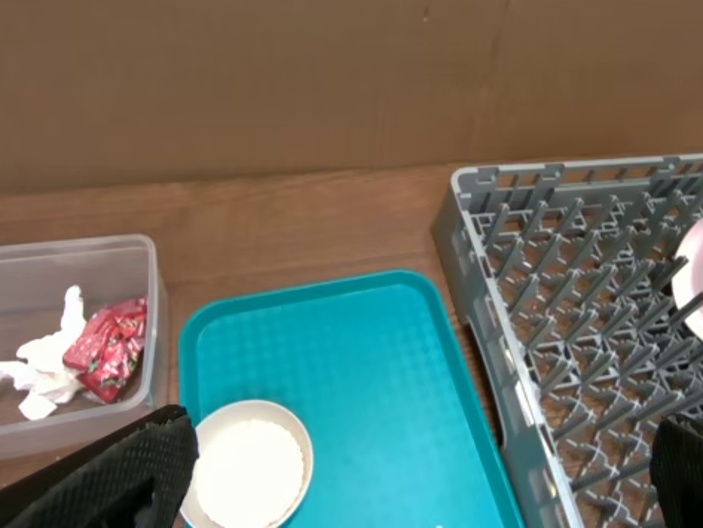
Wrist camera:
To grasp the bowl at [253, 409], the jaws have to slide left.
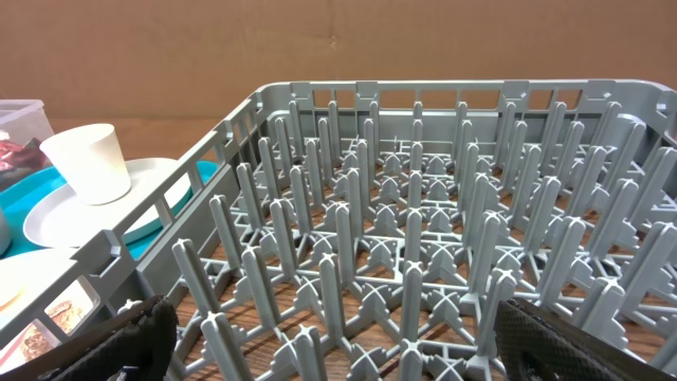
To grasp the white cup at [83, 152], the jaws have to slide left.
